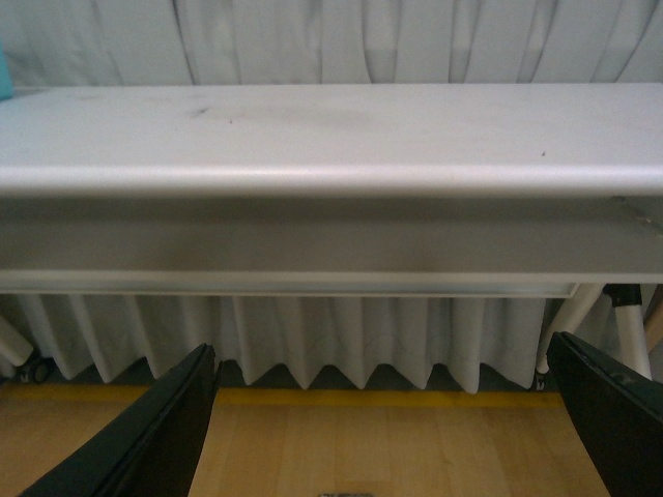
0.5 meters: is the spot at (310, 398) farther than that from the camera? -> yes
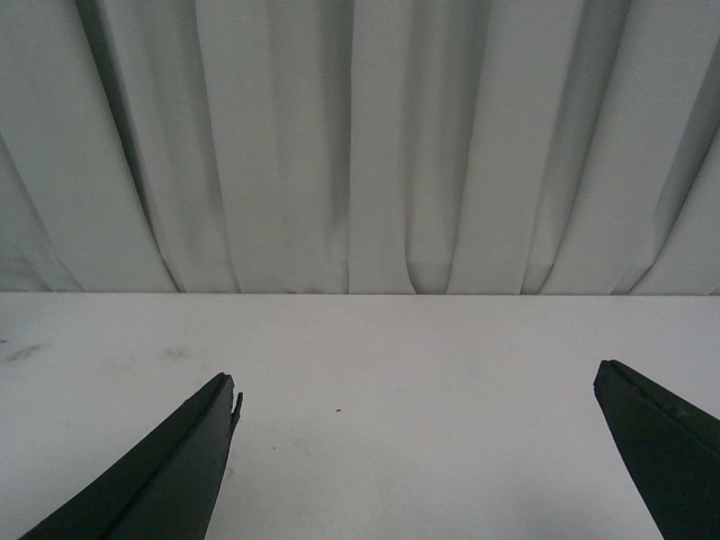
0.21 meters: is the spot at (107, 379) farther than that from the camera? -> yes
